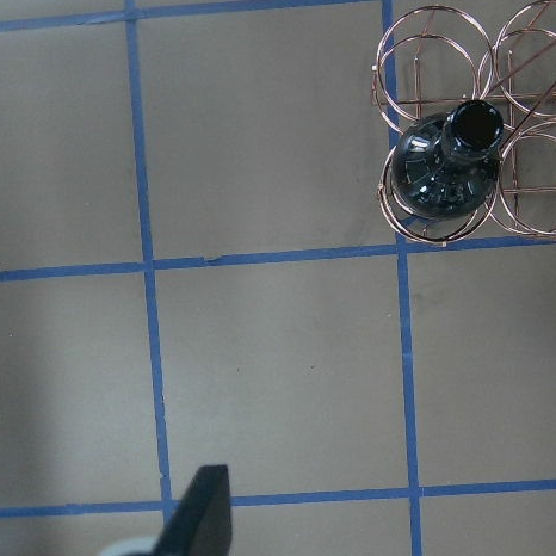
<question>What is the fingertip distance to the bottle at (455, 179)? (in cm)</question>
<answer>It's 21.9 cm.</answer>
